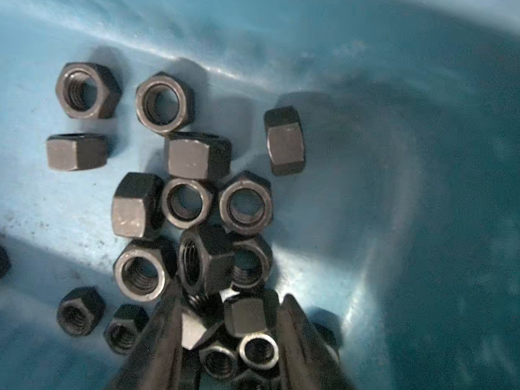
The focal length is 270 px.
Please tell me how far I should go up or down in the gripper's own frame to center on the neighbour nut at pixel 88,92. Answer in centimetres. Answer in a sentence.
The gripper's vertical error to the neighbour nut at pixel 88,92, expressed in its own frame, is 6.2 centimetres up.
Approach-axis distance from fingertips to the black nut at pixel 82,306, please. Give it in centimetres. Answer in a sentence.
Along the tool axis, the black nut at pixel 82,306 sits beyond the tool tip by 1.8 centimetres.
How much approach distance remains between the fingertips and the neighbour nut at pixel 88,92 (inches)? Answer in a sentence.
Along the tool axis, the neighbour nut at pixel 88,92 sits beyond the tool tip by 1.9 inches.
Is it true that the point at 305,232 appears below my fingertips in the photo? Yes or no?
No.
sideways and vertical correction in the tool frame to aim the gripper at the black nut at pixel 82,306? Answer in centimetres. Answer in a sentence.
Aligning the claw with the black nut at pixel 82,306 in the tool frame takes 6.6 centimetres to the left and 2.2 centimetres down.
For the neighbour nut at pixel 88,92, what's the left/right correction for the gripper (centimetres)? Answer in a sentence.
The lateral offset of the neighbour nut at pixel 88,92 from the gripper fingertips is 5.8 centimetres to the left.
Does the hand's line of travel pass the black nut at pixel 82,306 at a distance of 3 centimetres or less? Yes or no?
No
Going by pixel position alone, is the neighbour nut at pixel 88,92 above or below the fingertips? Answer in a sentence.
The neighbour nut at pixel 88,92 appears above the fingertips in the camera image.
